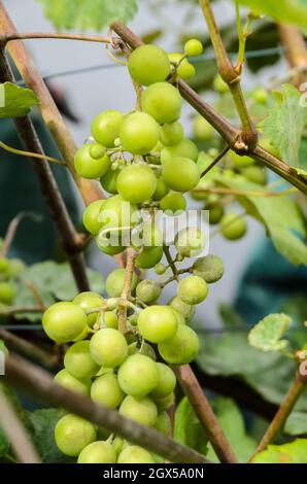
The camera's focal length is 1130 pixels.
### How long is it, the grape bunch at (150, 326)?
6.4 in

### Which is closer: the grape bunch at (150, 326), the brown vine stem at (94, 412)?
the brown vine stem

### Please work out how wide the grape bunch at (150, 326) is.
2.7 in

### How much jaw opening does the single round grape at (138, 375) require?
0.6 in

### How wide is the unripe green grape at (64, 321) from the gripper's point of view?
0.7 in

